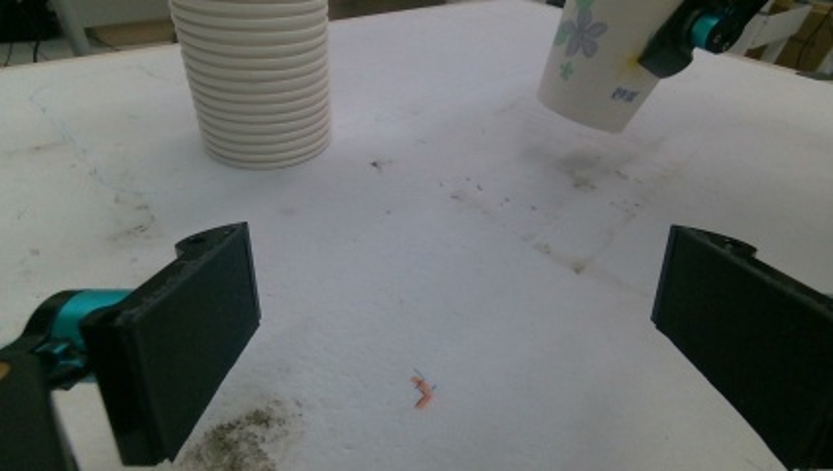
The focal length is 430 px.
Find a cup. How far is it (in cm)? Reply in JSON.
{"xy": [598, 83], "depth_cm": 21.6}
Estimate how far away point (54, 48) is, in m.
1.52
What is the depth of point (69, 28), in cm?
136.0
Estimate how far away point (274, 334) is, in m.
0.15
